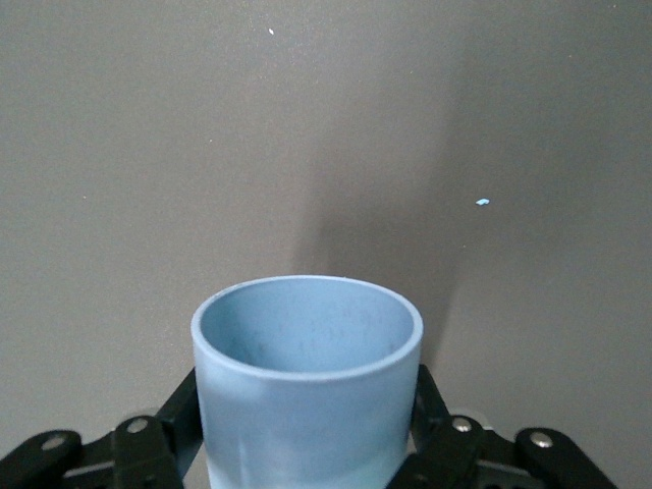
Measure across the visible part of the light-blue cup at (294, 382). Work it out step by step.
True span ≈ 6.5 cm
Opposite edges: (197, 382), (415, 382)
Apparent span = 415 - 197 = 218 px
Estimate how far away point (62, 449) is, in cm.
10.0
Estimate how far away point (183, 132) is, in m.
0.24
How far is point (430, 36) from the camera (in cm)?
23.2
